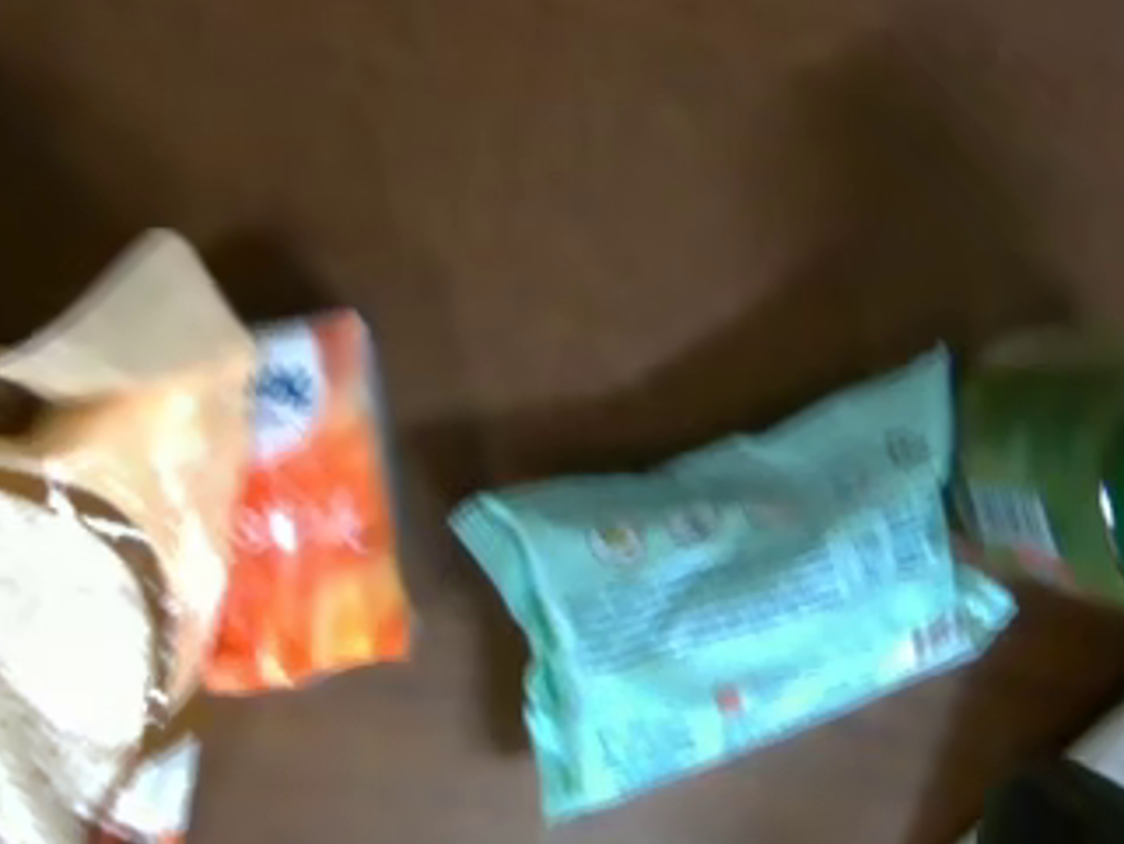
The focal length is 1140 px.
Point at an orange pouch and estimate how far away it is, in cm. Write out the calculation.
Pixel: (320, 600)
Edges: (306, 320), (306, 681)
Size in pixels = 681 − 320 = 361 px
Physical size ≈ 7.7 cm
Distance from the camera = focal length × physical size ÷ size in pixels = 1140 × 7.7 ÷ 361 = 24.3 cm
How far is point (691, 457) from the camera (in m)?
0.290
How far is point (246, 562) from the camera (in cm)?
23.9
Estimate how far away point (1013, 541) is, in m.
0.275
